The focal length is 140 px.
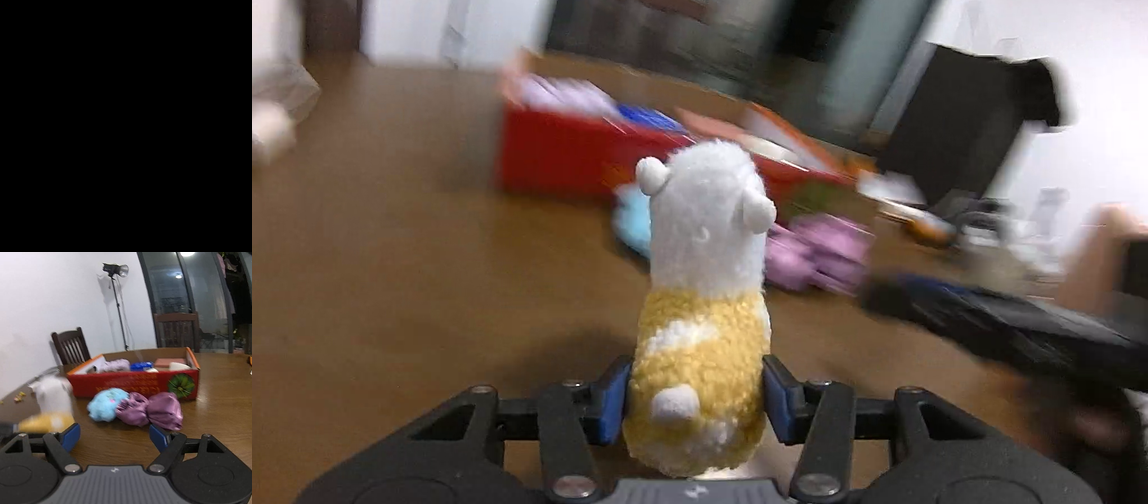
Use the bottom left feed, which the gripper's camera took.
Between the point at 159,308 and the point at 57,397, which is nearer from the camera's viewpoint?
the point at 57,397

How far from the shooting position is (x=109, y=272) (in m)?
1.46

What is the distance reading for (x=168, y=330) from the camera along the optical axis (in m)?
1.38

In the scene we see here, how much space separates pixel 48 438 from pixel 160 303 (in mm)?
2136

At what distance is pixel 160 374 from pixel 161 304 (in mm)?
1913

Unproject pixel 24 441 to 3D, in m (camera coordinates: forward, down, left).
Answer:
(0.065, 0.037, 0.062)

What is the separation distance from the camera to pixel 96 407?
27.7cm

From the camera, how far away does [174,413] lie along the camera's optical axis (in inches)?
8.09

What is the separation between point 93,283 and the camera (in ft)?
5.05

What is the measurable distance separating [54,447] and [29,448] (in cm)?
1.6

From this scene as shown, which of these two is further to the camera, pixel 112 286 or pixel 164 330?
pixel 112 286

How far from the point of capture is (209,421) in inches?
8.72

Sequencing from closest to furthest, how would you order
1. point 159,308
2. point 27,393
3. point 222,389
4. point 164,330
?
1. point 222,389
2. point 27,393
3. point 164,330
4. point 159,308

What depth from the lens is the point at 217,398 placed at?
27.9cm

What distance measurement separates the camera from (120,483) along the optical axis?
0.04 metres

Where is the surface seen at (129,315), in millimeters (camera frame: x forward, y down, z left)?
(1868, -871, -57)

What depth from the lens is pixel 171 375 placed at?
28.0 centimetres

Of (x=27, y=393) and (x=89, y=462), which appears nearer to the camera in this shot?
(x=89, y=462)

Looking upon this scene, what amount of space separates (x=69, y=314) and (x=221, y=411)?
1.30 m

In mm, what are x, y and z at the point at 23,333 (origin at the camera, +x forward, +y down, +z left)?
(678, -291, 609)

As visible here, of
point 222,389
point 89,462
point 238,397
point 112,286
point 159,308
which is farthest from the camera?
point 159,308

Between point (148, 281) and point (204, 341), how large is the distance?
1184 mm

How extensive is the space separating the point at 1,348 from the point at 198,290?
225.7cm
